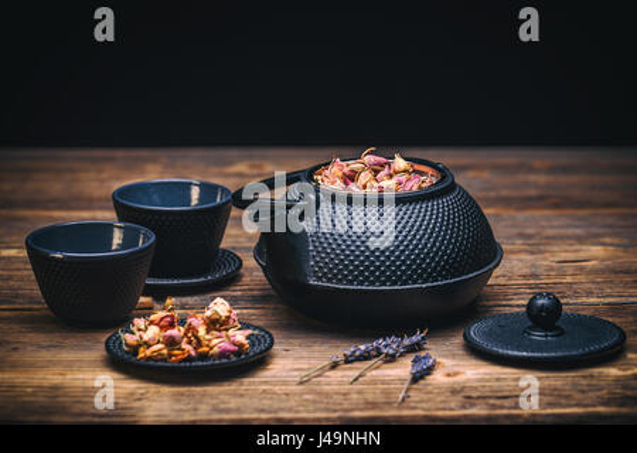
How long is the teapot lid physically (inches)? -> About 3.7in
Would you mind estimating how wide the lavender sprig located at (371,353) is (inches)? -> About 0.5in
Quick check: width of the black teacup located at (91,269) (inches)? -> About 2.7in
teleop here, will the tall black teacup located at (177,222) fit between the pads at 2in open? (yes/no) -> No
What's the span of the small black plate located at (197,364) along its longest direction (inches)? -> About 3.6in
